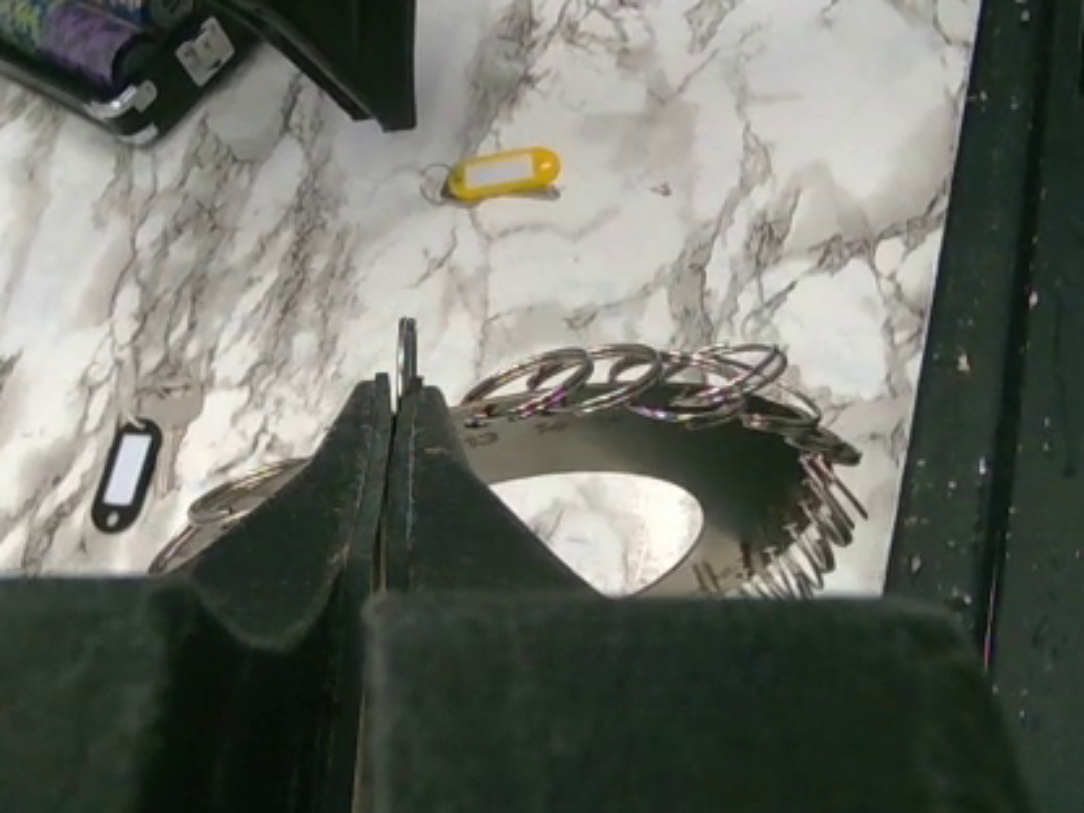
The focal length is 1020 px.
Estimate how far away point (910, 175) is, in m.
0.397
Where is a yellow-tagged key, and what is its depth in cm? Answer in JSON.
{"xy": [480, 178], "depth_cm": 45.3}
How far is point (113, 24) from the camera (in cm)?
52.2
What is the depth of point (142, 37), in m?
0.515
